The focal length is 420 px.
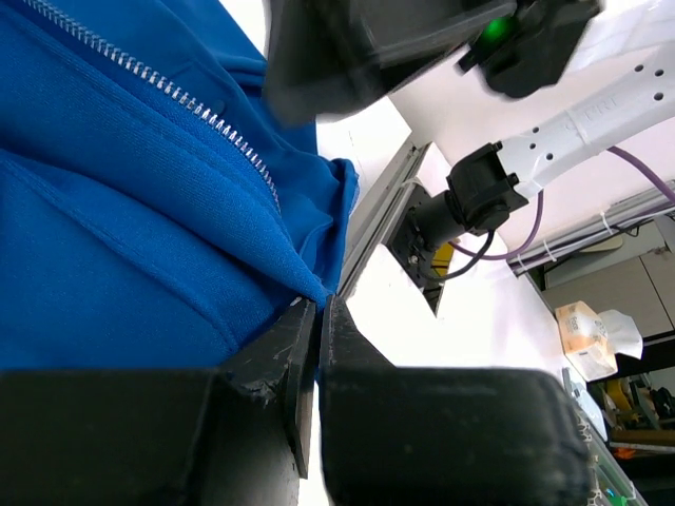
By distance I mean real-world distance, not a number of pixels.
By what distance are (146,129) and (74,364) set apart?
0.294 ft

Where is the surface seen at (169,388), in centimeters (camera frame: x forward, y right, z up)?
(3.3, -1.3, -1.1)

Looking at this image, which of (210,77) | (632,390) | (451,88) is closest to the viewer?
(210,77)

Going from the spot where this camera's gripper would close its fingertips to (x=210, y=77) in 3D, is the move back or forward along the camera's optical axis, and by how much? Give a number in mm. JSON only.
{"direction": "forward", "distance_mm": 179}

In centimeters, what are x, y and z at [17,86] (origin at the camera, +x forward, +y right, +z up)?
(13.3, -10.4, 5.5)

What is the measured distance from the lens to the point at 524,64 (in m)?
0.27

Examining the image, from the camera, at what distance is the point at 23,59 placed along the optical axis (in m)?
0.13

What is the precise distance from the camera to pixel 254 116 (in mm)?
347

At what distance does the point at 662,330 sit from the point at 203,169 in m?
4.23

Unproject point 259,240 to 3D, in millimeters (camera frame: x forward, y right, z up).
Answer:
(151, -28, 6)

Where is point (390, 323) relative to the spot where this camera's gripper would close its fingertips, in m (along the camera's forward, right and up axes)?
(0.286, 0.062, -0.053)

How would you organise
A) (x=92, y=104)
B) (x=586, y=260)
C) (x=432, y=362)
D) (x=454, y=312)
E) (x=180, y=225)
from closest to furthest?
(x=92, y=104) < (x=180, y=225) < (x=432, y=362) < (x=454, y=312) < (x=586, y=260)

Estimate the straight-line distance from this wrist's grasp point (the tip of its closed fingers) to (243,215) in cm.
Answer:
4.2

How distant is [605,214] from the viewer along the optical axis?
0.76 metres

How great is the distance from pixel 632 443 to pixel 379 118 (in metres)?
5.14

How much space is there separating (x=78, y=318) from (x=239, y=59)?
317 mm

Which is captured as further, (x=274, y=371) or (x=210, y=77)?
(x=210, y=77)

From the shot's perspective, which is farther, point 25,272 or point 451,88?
point 451,88

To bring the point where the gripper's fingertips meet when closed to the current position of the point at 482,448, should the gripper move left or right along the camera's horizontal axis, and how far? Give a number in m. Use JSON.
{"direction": "right", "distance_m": 0.017}

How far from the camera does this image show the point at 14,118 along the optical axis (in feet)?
0.45

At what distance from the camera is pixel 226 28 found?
1.400ft

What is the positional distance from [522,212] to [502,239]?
74 mm

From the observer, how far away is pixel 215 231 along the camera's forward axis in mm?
155

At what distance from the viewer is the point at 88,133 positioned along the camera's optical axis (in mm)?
142

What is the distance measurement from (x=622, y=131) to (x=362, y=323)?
0.32 m

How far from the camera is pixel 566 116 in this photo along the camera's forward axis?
42.5 cm

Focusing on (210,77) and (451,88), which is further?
(451,88)
